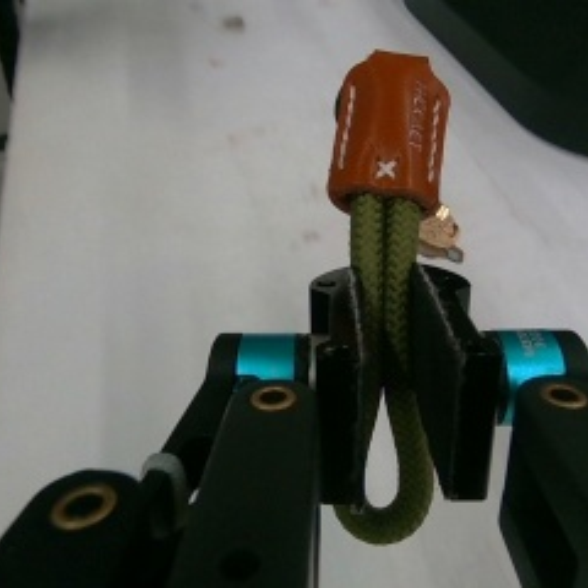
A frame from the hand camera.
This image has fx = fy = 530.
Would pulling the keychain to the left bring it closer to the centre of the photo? Yes.
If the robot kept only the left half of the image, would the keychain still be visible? No.
